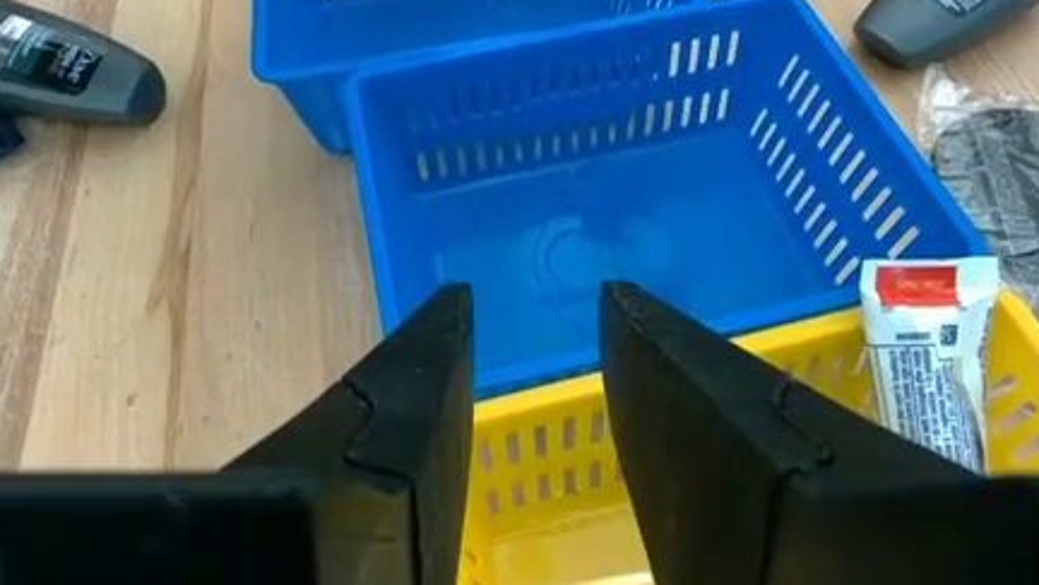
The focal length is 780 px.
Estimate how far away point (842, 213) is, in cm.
23.7
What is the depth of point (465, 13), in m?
0.345
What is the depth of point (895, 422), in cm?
17.5
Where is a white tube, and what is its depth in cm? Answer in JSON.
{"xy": [931, 355], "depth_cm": 17.3}
